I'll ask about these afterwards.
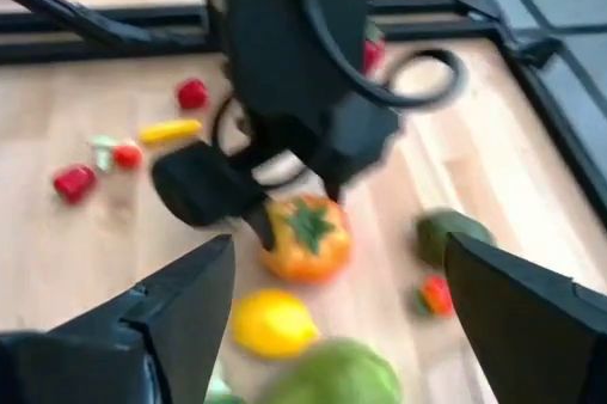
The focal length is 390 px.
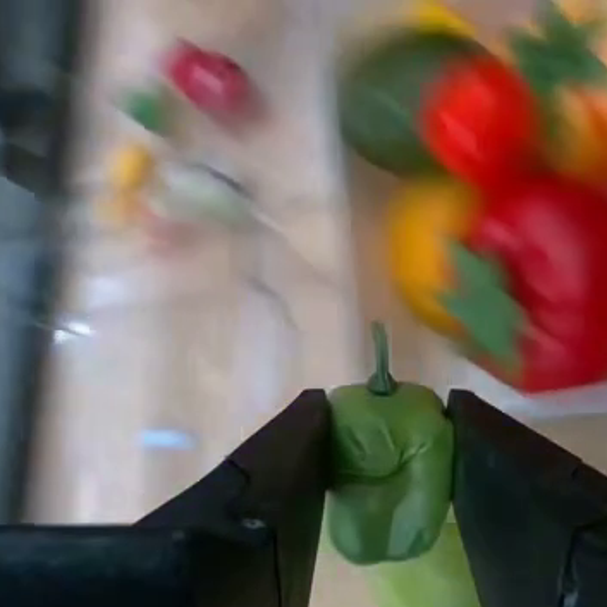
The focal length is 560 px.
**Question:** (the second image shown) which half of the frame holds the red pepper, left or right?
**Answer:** Right

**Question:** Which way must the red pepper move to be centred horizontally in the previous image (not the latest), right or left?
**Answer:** Right

